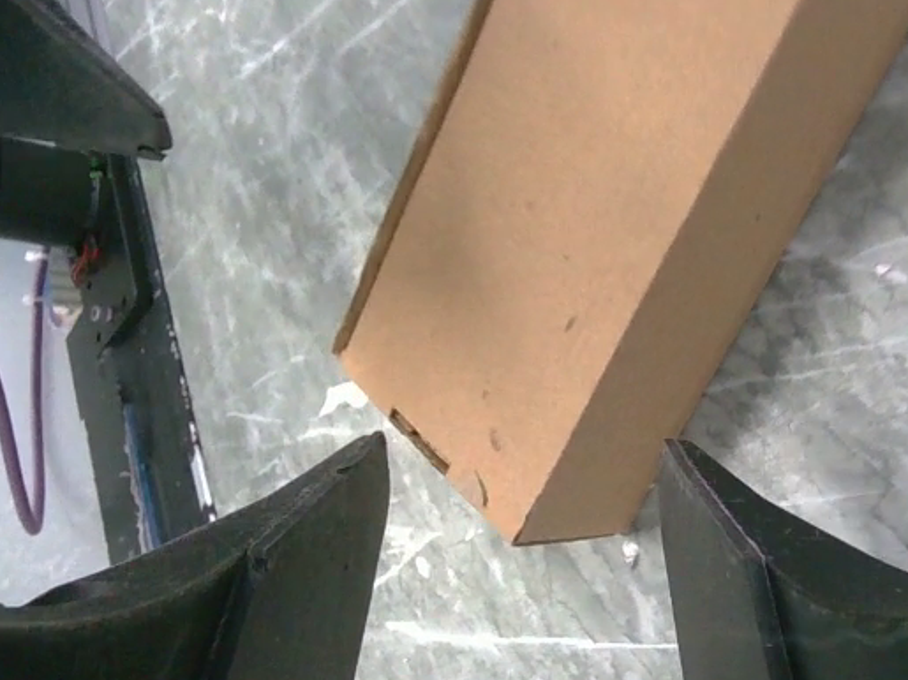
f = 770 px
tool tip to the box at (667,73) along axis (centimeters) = 9
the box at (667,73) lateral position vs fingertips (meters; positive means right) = +0.03
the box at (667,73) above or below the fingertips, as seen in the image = above
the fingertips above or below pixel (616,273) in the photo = below
